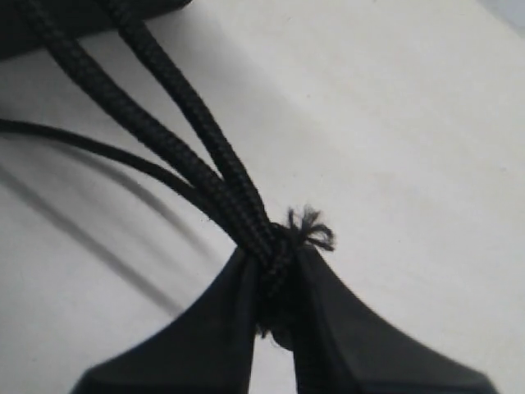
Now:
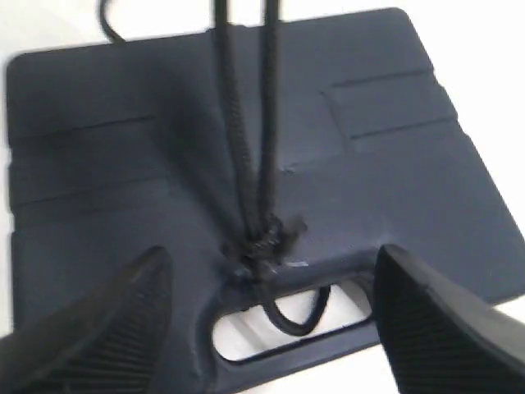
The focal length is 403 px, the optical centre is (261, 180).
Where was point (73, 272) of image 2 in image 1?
out of view
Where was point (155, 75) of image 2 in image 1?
out of view
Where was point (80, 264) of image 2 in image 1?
out of view
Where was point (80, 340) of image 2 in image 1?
on the gripper
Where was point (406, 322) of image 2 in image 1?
on the gripper
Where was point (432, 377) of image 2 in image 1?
on the gripper
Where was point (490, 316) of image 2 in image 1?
on the gripper
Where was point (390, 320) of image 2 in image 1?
on the gripper
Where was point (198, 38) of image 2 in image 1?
out of view
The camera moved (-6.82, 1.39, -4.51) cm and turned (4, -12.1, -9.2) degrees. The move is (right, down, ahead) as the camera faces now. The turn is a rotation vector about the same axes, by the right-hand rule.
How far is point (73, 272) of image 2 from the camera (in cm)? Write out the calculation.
Match in image 1: out of view, so can't triangulate
Estimated depth ~ 19.2 cm
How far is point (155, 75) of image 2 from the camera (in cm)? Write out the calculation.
Match in image 1: out of view, so can't triangulate
Estimated depth ~ 24.5 cm
